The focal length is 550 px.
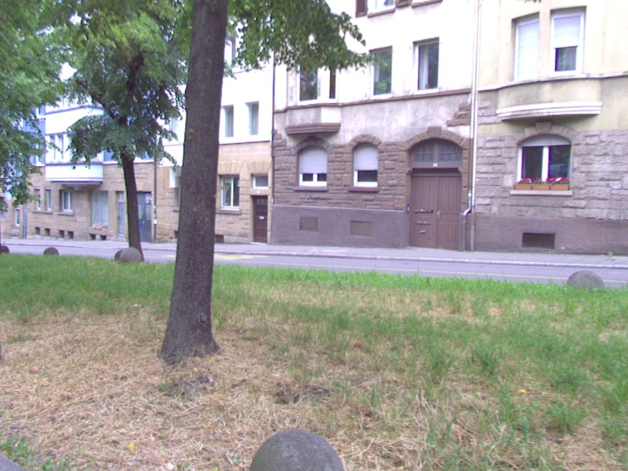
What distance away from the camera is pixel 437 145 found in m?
19.5

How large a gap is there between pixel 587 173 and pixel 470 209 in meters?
3.59

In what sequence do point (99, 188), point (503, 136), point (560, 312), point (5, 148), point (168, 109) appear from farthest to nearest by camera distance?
point (99, 188), point (503, 136), point (5, 148), point (168, 109), point (560, 312)

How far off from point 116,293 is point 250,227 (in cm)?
1699

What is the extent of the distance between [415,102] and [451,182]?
303 cm

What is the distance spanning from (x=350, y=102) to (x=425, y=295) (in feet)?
49.1

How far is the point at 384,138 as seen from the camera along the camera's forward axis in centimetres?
2051

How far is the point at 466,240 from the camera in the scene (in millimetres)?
18682

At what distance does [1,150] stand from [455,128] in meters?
14.5

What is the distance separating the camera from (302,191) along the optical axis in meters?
22.8

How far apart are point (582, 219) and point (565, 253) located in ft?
3.46

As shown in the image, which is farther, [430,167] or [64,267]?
[430,167]

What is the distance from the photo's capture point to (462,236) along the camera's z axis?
1874cm

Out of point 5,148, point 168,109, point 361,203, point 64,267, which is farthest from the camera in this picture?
point 361,203

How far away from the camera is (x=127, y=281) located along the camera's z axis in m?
9.61

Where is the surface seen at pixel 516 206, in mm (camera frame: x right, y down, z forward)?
(6283, -881, 17716)

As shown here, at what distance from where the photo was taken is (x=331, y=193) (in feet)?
72.5

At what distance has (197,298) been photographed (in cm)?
754

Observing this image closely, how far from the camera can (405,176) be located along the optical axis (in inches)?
789

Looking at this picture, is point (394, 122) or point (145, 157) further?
point (394, 122)

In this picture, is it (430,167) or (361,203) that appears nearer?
(430,167)

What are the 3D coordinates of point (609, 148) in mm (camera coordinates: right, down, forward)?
(8244, -2380, 16021)

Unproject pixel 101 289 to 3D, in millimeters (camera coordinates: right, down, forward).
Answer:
(-3272, 806, 8324)
